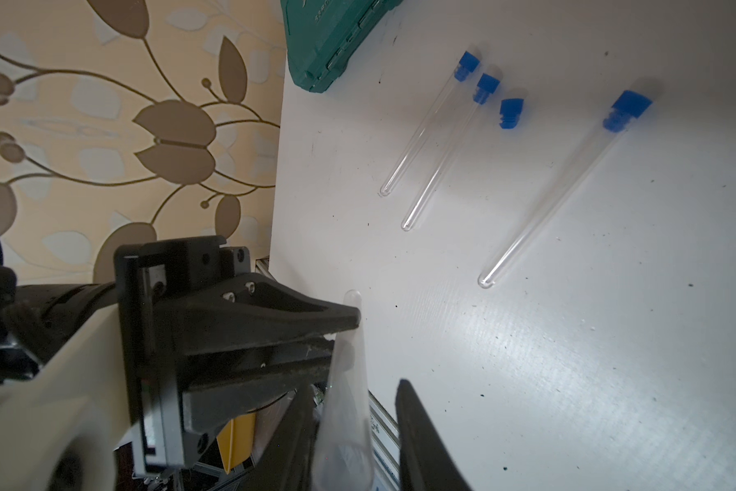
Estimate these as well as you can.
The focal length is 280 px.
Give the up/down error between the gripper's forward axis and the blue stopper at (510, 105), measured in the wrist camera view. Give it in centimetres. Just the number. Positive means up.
8

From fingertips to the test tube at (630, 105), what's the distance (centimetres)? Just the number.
23

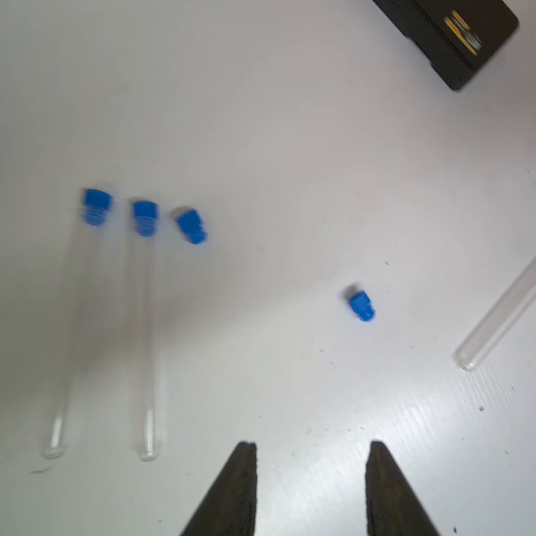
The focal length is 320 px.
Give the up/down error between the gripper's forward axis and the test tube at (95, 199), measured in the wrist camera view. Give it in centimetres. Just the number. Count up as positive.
4

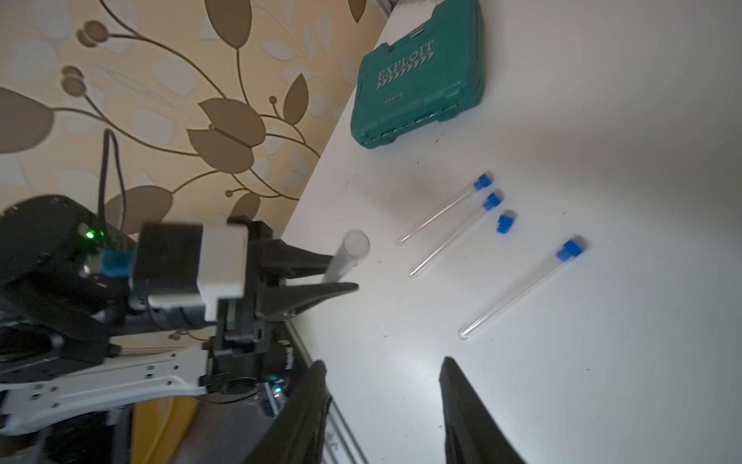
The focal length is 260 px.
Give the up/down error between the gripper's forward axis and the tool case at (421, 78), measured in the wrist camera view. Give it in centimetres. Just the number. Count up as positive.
10

